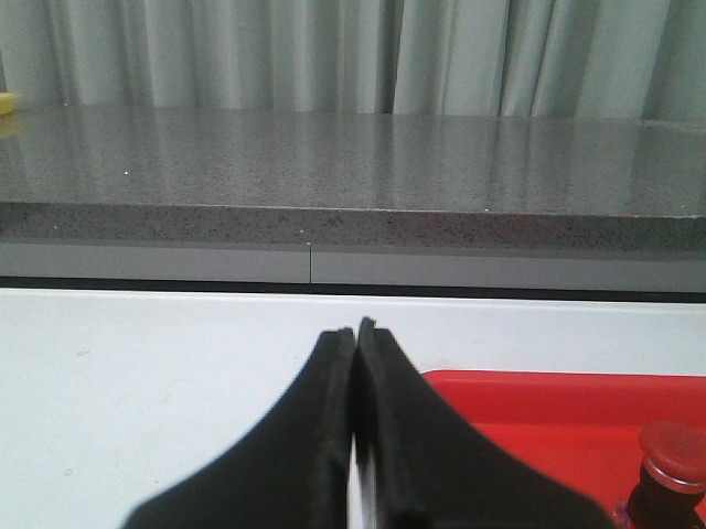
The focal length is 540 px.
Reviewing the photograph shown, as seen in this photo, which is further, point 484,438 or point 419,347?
point 419,347

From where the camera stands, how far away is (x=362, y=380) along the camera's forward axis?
11.0 centimetres

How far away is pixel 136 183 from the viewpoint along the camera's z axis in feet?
1.989

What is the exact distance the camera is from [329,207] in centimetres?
53.7

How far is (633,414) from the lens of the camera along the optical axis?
1.272 feet

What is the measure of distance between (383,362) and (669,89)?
1.291 meters

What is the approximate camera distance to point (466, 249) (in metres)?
0.554

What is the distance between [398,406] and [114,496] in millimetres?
312

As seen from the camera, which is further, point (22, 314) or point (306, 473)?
point (22, 314)

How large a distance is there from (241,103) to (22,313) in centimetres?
70.6

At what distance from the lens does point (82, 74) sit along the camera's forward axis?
110.3cm

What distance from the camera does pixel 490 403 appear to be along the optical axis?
1.273ft

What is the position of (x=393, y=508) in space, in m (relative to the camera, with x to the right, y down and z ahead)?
(0.004, 0.031, 0.062)

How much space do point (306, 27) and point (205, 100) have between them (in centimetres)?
27.2

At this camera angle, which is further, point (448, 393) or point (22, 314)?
point (22, 314)

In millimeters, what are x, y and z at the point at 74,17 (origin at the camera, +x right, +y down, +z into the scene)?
(-542, -433, 1058)

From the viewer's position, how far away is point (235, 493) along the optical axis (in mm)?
64

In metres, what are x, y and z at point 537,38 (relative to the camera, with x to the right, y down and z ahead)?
(0.362, -0.398, 1.072)

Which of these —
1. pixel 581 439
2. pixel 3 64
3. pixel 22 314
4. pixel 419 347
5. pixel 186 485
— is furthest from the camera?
pixel 3 64

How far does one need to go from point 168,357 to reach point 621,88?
105.5 centimetres

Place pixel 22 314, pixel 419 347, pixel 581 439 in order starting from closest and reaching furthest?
pixel 581 439 → pixel 419 347 → pixel 22 314

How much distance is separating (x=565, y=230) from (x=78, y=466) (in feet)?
1.491

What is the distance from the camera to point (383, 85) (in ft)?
3.700
